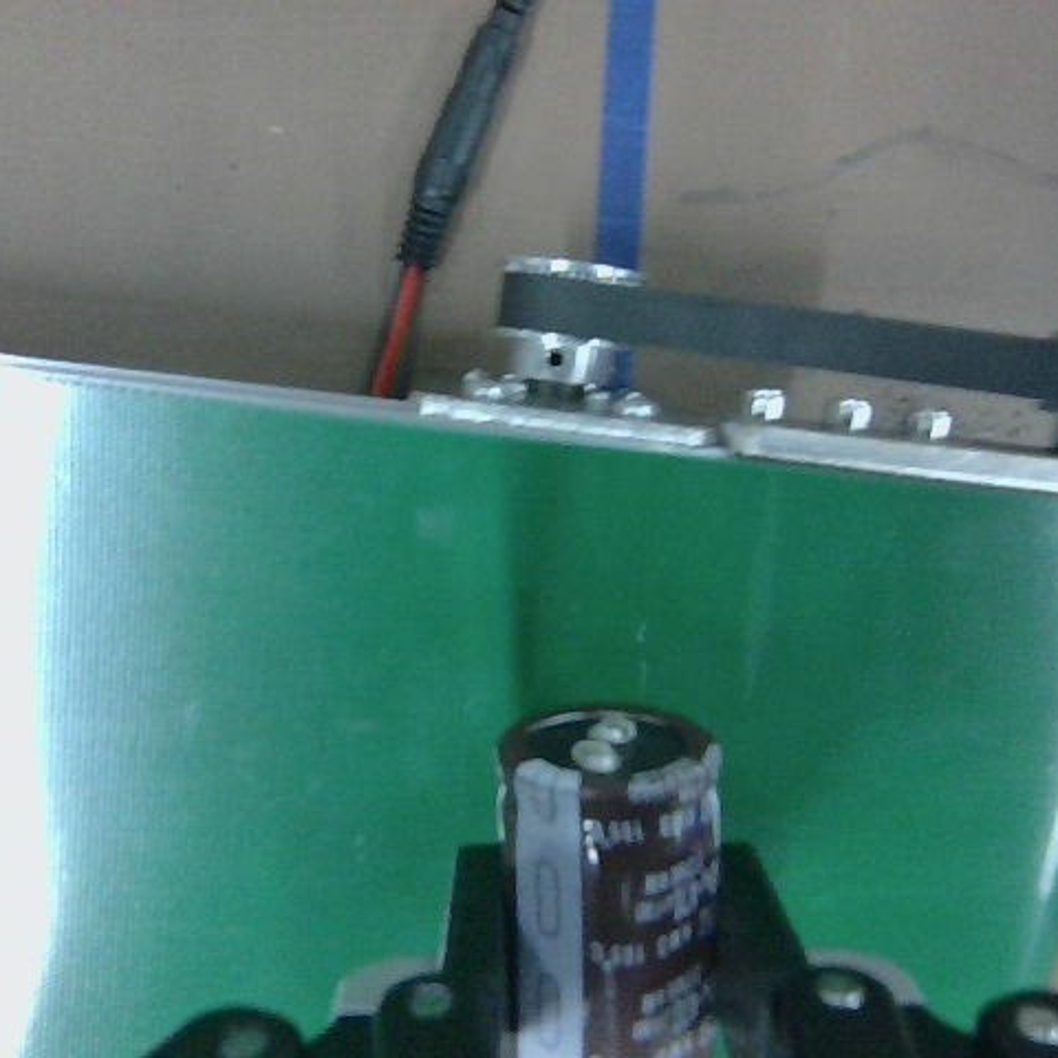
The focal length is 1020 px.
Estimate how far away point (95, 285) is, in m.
0.21
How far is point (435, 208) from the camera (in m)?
0.21
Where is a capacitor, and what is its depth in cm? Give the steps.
Pixel: (607, 799)
Opposite edges: (510, 881), (717, 881)
Size in pixels = 717 − 510 = 207 px
True size ≈ 2.7 cm
Distance = focal length × true size / size in pixels = 1020 × 2.7 / 207 = 13.3 cm
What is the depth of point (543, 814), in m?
0.13
